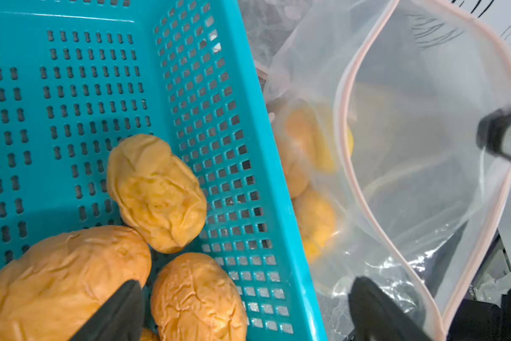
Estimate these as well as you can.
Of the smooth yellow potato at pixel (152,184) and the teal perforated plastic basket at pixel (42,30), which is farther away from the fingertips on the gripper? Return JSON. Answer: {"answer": "teal perforated plastic basket"}
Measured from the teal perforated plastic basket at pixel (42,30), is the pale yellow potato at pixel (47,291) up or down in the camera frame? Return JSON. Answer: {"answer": "down"}
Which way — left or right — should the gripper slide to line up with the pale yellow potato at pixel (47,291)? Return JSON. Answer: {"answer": "left"}
